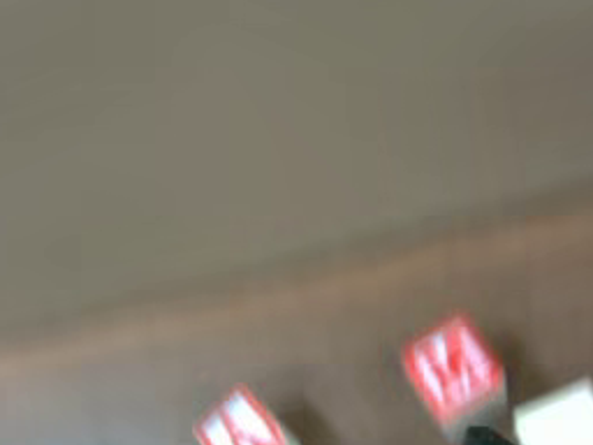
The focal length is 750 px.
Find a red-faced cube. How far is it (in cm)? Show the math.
Pixel: (452, 369)
Edge pixels: (422, 400), (494, 354)
Size in pixels = sqrt((494 - 422)^2 + (400 - 354)^2) = 85 px
Physical size ≈ 3.3 cm
Distance from the camera = focal length * physical size / size in pixels = 750 * 3.3 / 85 = 29.1 cm
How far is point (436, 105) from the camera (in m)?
0.289
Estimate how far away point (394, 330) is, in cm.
34.3
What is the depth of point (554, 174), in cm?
33.8
